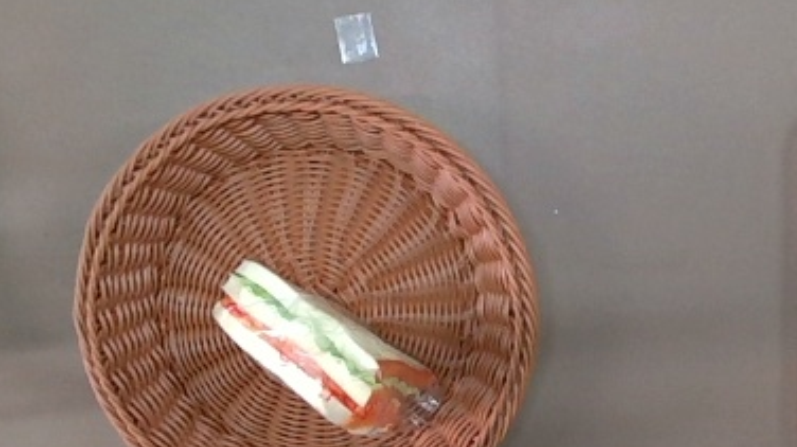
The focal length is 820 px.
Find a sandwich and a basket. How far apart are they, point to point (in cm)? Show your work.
Sandwich: at (323, 348), depth ≈ 48.4 cm
Basket: at (162, 234), depth ≈ 54.7 cm
Gap across the image ≈ 14.0 cm
Depth gap = 54.7 − 48.4 = 6.3 cm
Straight-line distance = √(gap across the image² + depth gap²) = √(14.0² + 6.3²) = 15.4 cm
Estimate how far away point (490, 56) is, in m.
0.55
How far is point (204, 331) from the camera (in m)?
0.57
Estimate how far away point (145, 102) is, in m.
0.55
